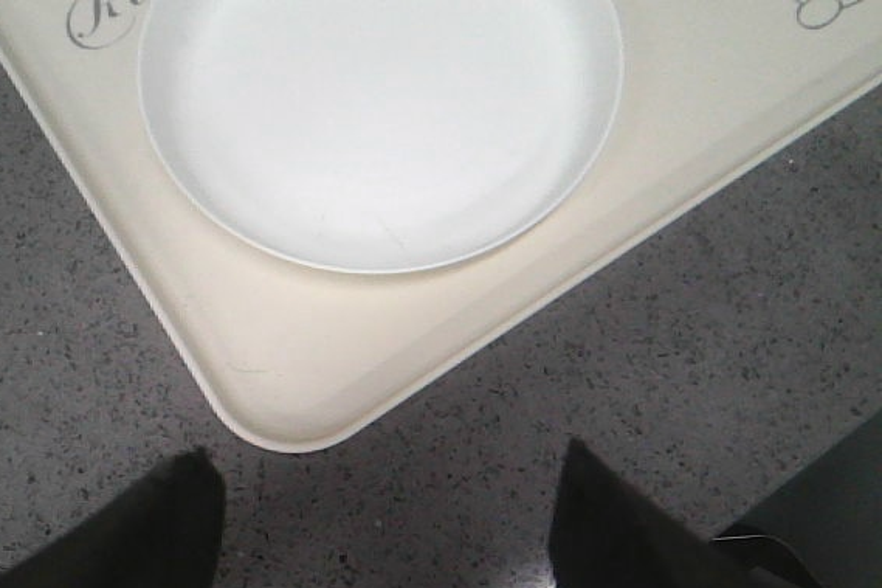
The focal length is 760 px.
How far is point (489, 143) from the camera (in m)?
0.303
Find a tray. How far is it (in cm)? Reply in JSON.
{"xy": [298, 352], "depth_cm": 27.8}
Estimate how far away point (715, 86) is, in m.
0.309
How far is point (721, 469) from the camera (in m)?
0.260
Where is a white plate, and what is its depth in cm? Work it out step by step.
Location: (357, 135)
Edges: (151, 136), (605, 136)
Size in pixels = 605 − 151 = 454 px
Actual size ≈ 17.3 cm
Depth = focal length × actual size / size in pixels = 760 × 17.3 / 454 = 29.0 cm
